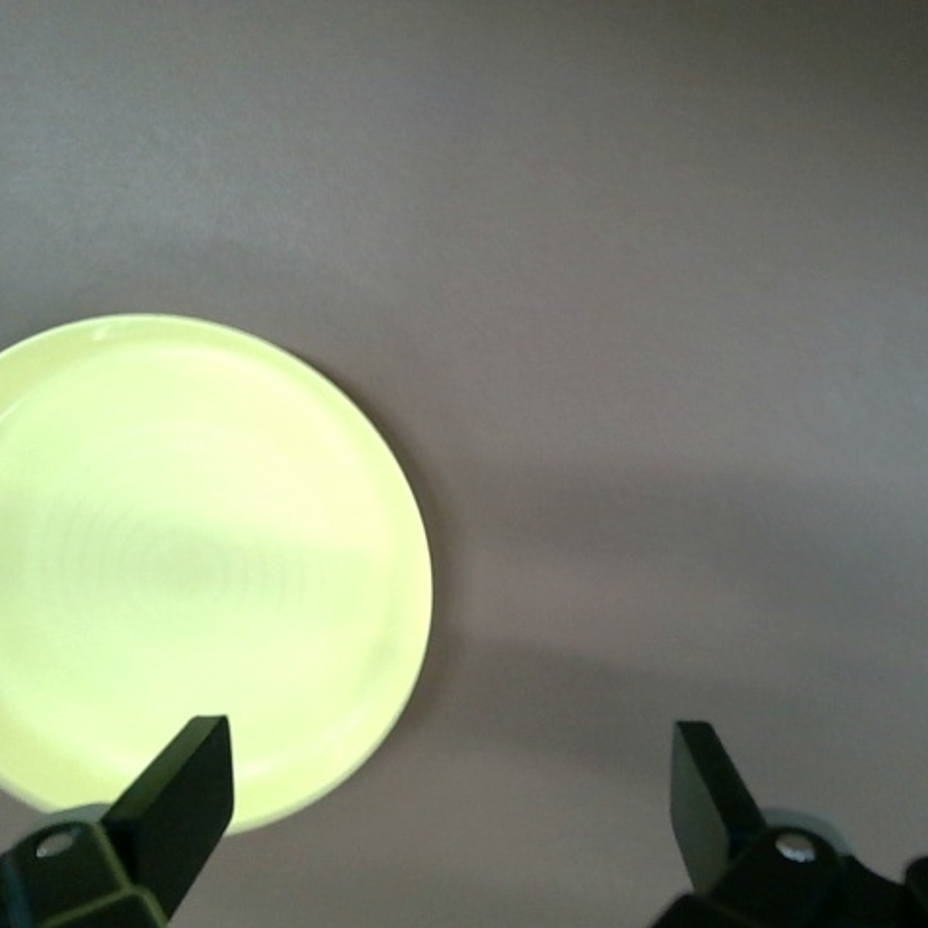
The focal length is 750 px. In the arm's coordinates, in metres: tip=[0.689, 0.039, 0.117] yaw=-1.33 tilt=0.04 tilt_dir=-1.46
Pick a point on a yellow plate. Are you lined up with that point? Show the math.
Yellow plate: at (149, 526)
Where the gripper would land: (464, 591)
Error right in the image ~ -0.110 m
Error up in the image ~ 0.028 m
Image right, in the arm's axes = (cos(yaw), sin(yaw)) = (cos(-1.33), sin(-1.33)) = (0.238, -0.971)
Image up, in the arm's axes = (-sin(yaw), cos(yaw)) = (0.971, 0.238)
Move = error right * image right + error up * image up = -0.110 * (0.238, -0.971) + 0.028 * (0.971, 0.238) = (0.001, 0.113) m
New position = tip + move = (0.689, 0.039) + (0.001, 0.113) = (0.690, 0.152) m
Length of the move = sqrt(0.001**2 + 0.113**2) = 0.113 m
Lined up (within 0.02 m)? 0.113 >= 0.02, so no
